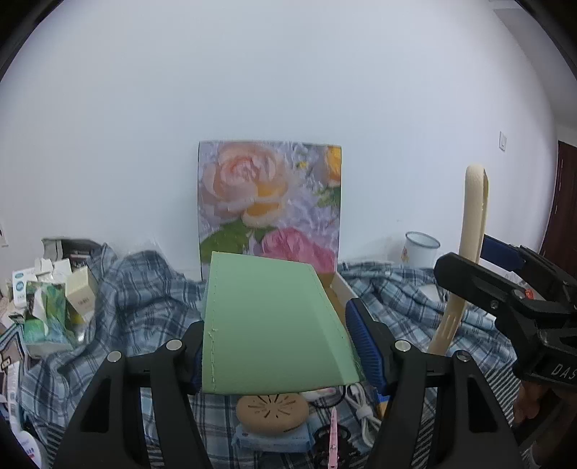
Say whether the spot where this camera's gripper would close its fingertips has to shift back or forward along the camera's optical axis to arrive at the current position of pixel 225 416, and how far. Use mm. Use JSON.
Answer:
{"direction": "forward", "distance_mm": 69}

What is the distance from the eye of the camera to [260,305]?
10.3cm

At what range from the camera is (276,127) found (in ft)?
1.34

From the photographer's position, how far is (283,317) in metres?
0.10

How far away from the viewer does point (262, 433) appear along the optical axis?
0.520 feet

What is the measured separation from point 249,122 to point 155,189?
0.784 feet

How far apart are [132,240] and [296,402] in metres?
0.47

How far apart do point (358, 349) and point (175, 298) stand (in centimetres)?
35.5

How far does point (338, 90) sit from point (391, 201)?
1.053 feet

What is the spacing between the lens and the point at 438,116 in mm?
472

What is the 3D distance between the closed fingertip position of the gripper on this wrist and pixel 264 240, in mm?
318

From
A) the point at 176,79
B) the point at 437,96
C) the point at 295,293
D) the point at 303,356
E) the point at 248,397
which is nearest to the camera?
the point at 303,356

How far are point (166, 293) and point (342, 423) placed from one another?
13.75 inches

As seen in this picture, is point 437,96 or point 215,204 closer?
point 215,204

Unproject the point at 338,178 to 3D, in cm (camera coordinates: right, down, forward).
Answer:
(10.6, -13.8, 44.8)

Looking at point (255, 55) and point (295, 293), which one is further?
point (255, 55)

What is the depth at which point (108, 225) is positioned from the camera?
0.39 metres

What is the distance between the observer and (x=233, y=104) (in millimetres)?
370

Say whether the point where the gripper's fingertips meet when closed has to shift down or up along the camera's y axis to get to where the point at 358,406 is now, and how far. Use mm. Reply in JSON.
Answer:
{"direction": "down", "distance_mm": 166}

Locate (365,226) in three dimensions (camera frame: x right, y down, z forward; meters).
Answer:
(0.203, -0.044, 0.563)

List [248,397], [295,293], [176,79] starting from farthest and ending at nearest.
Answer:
[176,79], [248,397], [295,293]

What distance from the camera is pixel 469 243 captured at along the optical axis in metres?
0.09

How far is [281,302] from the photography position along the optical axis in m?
0.11

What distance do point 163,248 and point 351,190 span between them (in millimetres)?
462

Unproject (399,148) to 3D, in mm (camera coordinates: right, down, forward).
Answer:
(292, -249, 492)

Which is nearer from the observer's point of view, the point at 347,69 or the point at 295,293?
the point at 295,293

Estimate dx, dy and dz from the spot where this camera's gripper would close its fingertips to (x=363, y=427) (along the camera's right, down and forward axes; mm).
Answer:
(88, 180, 51)
